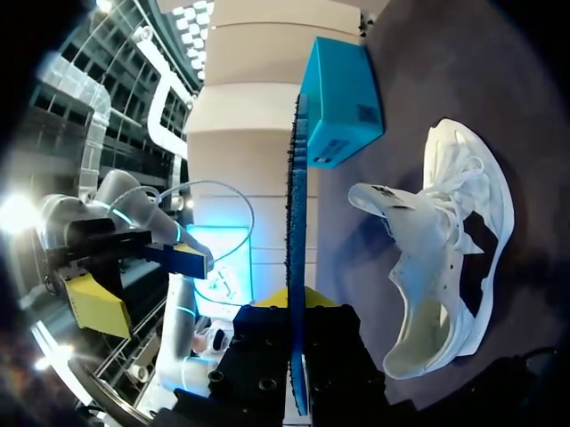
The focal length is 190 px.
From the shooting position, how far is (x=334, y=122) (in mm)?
326

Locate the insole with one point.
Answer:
(296,239)

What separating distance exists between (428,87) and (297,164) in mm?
307

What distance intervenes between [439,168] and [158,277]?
6.53m

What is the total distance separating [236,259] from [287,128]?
1311mm

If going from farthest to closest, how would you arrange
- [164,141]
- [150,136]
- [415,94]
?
[164,141] > [150,136] > [415,94]

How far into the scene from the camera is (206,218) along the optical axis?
1.89 m

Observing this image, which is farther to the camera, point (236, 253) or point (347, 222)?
point (236, 253)

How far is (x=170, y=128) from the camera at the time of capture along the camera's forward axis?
4371 millimetres

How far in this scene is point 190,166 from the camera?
5.391ft

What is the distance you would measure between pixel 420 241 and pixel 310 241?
2.02 metres

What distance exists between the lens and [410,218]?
103 mm

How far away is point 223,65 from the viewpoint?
1446 millimetres

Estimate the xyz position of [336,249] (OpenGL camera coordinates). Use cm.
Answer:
(14.0, -11.0, -66.1)

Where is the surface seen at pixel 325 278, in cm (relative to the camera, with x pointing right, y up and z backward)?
(12.2, -26.1, -78.3)

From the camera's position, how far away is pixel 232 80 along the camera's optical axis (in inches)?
63.65

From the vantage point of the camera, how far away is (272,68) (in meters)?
1.58

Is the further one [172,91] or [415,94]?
[172,91]
